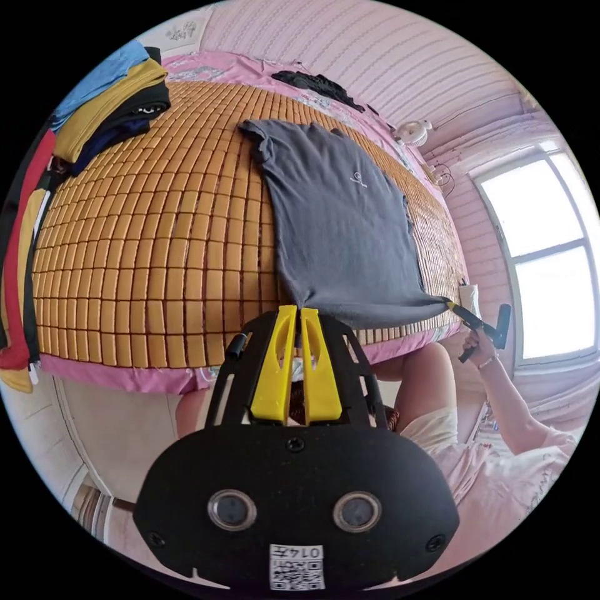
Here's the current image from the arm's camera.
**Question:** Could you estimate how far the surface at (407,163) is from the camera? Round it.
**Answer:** Its depth is about 83 cm.

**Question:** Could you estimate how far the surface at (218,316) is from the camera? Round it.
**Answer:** Its depth is about 23 cm.

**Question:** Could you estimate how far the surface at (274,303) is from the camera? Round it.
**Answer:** Its depth is about 27 cm.

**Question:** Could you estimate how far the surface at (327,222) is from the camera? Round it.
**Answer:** Its depth is about 34 cm.

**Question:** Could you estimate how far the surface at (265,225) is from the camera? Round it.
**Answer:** Its depth is about 28 cm.

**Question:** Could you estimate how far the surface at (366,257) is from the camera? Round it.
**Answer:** Its depth is about 38 cm.

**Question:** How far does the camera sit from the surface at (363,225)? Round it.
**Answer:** Its depth is about 40 cm.

